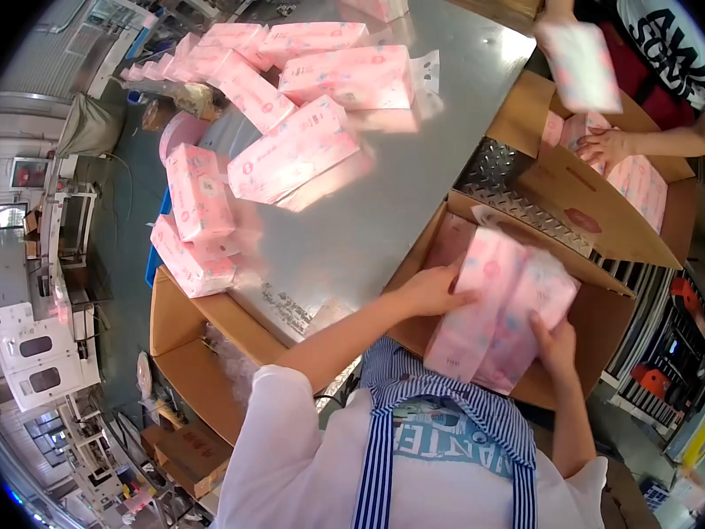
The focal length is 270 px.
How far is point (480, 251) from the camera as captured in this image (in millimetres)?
371

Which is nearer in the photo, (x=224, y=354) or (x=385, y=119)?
(x=385, y=119)

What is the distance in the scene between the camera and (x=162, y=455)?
1.57 m

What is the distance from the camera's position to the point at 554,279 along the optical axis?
0.989ft

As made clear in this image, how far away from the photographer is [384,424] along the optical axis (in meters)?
0.24

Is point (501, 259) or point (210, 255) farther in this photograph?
point (210, 255)

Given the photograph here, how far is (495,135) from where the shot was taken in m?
0.49

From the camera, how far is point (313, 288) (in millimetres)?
597

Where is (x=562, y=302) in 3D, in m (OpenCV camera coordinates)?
(0.301, 0.051, 0.302)

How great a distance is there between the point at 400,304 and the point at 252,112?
1.554ft

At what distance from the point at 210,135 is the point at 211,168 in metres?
1.90

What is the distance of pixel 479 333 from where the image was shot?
37.9cm

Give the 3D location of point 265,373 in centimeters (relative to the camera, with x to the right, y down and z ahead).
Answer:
(-10.4, 12.7, 29.0)

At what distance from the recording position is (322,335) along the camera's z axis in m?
0.36

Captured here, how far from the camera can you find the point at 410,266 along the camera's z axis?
546 millimetres

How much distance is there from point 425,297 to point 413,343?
13.2cm

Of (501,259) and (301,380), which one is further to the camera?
(501,259)

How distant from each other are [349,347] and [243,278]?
1.365 ft

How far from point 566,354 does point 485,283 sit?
0.17m

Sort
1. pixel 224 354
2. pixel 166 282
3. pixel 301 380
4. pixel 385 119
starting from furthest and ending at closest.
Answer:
pixel 224 354
pixel 166 282
pixel 385 119
pixel 301 380

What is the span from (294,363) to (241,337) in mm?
263

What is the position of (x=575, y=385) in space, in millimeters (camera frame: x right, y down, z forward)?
(325, 175, 266)

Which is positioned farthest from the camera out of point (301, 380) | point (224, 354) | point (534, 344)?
point (224, 354)
